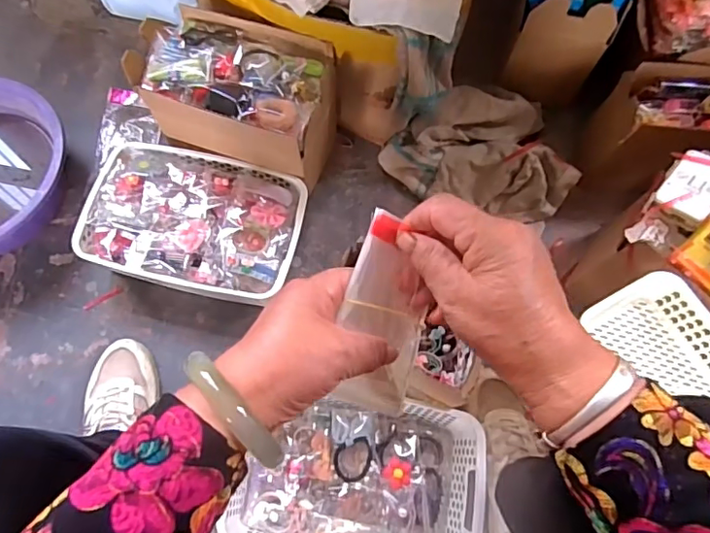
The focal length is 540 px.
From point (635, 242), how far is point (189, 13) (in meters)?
0.641

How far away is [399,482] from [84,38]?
905 millimetres

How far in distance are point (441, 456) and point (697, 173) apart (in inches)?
18.78

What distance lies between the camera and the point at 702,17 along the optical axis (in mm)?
729

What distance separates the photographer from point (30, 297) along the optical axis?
782 millimetres

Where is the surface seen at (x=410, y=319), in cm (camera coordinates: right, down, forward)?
(3.4, 3.3, 34.9)

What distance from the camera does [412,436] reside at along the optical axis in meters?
0.731

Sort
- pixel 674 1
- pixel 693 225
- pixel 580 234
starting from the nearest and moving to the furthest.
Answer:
1. pixel 693 225
2. pixel 674 1
3. pixel 580 234

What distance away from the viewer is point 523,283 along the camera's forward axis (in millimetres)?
279

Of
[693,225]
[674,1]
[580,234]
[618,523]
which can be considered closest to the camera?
[618,523]

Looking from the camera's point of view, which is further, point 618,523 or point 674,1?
point 674,1

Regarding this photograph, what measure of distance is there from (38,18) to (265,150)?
23.14 inches

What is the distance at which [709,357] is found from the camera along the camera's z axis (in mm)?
612

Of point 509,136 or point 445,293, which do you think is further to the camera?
point 509,136

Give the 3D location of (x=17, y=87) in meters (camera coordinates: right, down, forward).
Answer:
(-0.508, -0.270, 0.765)

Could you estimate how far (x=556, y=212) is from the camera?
862 millimetres

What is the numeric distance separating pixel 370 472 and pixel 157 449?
494mm

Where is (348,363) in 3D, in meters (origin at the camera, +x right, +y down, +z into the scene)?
(-0.005, 0.052, 0.296)

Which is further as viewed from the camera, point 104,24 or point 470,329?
point 104,24

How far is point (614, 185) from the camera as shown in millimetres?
921

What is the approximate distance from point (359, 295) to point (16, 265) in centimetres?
69.6

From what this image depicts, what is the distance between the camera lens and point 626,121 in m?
0.783

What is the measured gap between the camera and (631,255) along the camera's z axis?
2.206 feet
